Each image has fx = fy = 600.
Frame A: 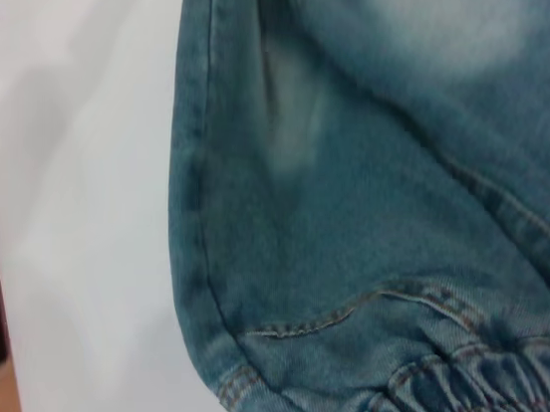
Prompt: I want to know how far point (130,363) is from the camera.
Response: 13.8 in

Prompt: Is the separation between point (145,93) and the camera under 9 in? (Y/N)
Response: N

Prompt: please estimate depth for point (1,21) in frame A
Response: 27.4 in

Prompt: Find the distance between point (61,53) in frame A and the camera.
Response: 23.5 in

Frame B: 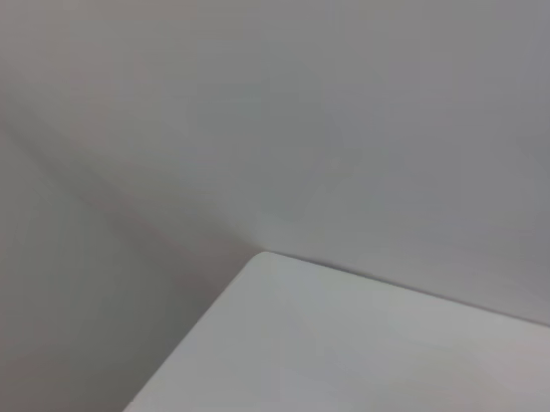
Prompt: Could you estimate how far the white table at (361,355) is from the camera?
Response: 26.1 in

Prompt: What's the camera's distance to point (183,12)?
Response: 19.7 in

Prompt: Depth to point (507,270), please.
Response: 20.3 in

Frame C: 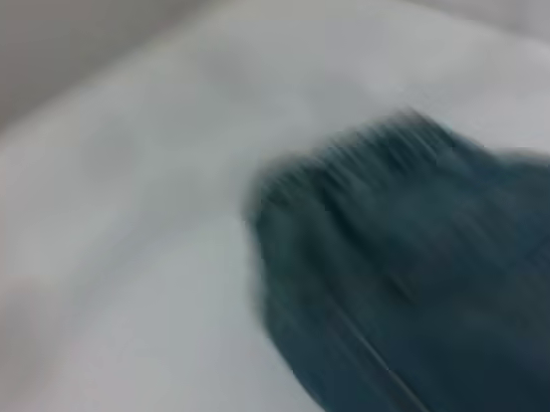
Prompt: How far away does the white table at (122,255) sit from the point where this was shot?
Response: 18.1 in

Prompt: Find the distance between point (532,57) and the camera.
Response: 18.6 in

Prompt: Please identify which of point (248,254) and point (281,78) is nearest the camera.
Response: point (248,254)

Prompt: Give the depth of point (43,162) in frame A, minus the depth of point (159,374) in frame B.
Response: -14.5 in

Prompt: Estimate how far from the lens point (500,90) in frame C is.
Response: 17.9 in

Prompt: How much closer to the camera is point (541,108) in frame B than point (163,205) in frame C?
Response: 5.4 in

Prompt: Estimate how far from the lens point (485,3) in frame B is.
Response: 12.4 in

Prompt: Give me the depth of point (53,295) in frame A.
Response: 15.9 in

